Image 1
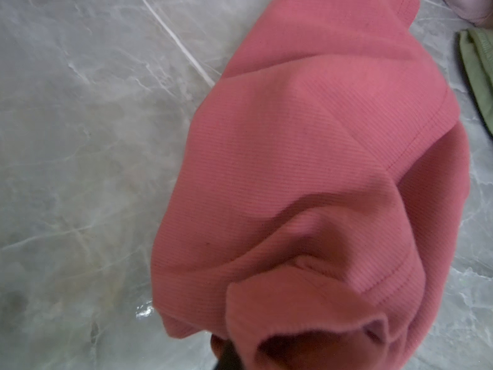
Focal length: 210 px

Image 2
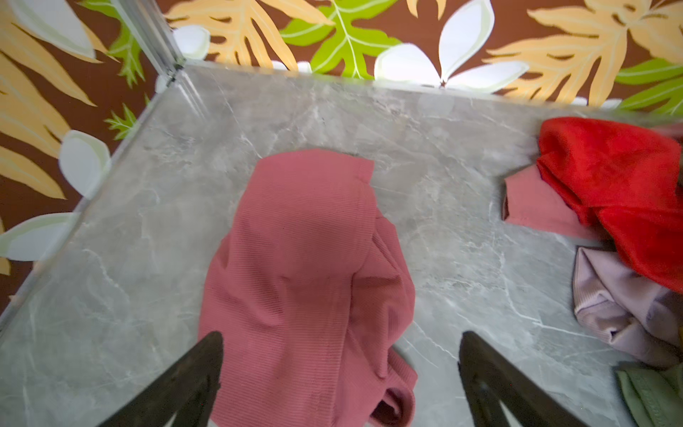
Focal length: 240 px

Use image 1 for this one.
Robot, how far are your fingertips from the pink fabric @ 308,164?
Distance is 6.4 cm.

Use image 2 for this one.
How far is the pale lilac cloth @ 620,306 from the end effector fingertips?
Around 30.0 cm to the pale lilac cloth @ 620,306.

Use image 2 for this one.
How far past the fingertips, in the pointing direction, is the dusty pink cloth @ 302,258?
11.2 cm forward.

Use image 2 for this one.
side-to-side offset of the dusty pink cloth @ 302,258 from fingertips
Best guess: 3.1 cm left.

